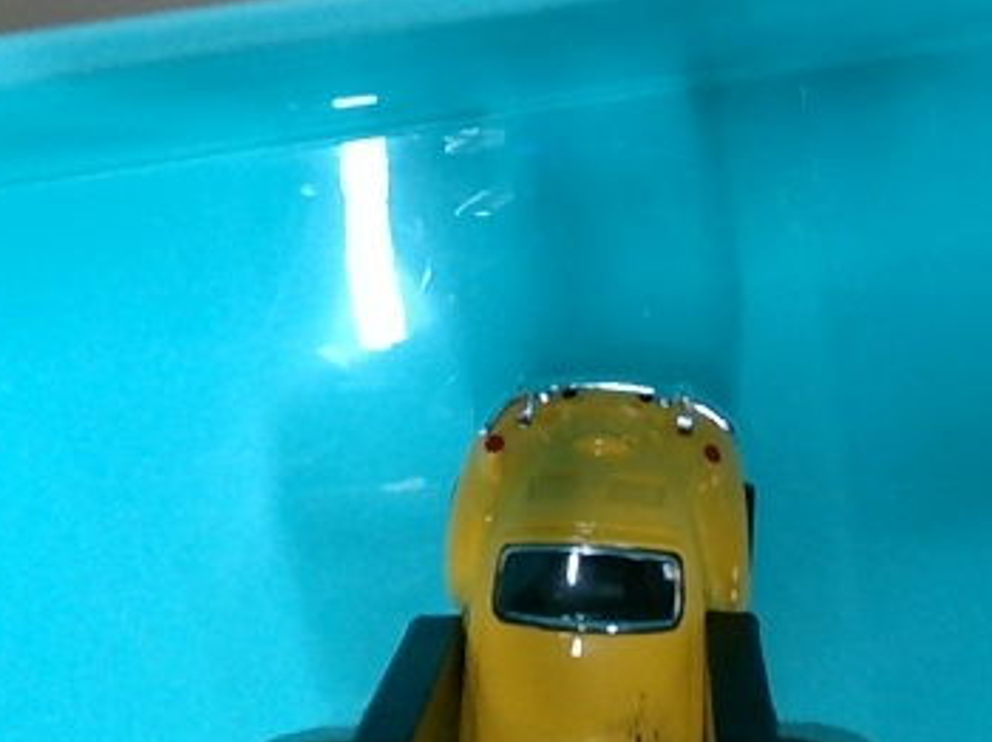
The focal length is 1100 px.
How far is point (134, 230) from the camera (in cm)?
18.6
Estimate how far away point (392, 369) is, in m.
0.194
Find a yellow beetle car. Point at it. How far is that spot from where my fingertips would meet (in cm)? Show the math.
Where the fingertips would meet: at (580, 676), depth ≈ 16.4 cm
Yellow beetle car: at (582, 664), depth ≈ 14.6 cm
Ahead = object depth − fingertip depth = 14.6 − 16.4 = -1.8 cm
Right of the fingertips ≈ 0.1 cm
Down from the fingertips ≈ -0.8 cm
Straight-line distance = √(ahead² + right² + down²) = √((-1.8)² + 0.1² + (-0.8)²) = 2.0 cm
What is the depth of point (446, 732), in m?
0.149
